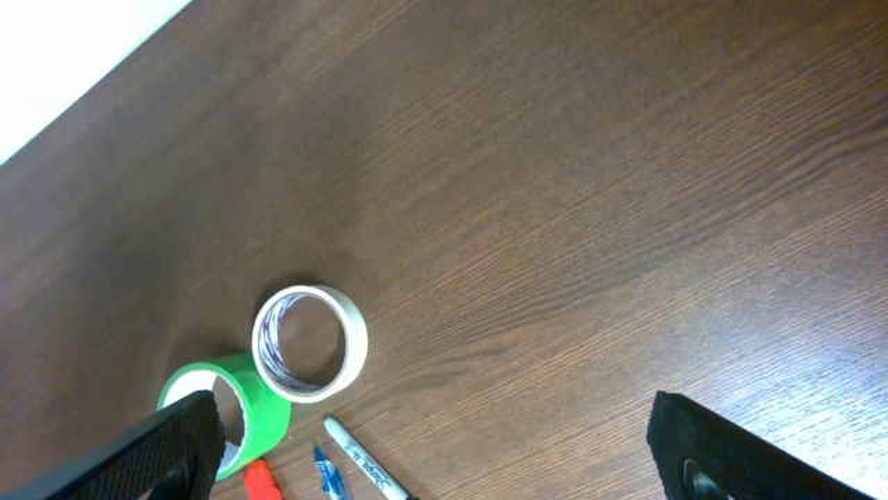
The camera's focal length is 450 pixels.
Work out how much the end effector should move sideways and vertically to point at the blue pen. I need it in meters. Left by 0.090 meters and down by 0.239 meters
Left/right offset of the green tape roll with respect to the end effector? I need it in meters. Left by 0.137 meters
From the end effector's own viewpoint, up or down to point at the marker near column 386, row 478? Down
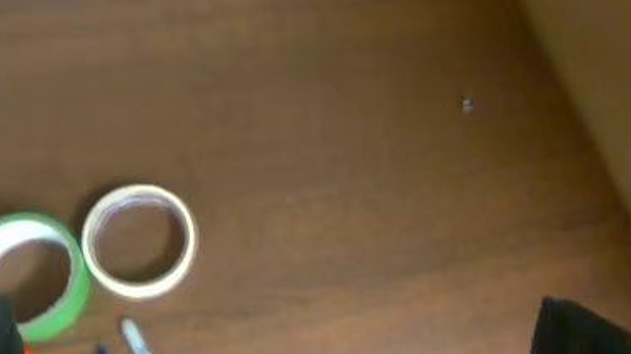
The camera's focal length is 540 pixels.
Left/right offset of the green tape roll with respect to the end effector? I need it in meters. Left by 0.205 meters
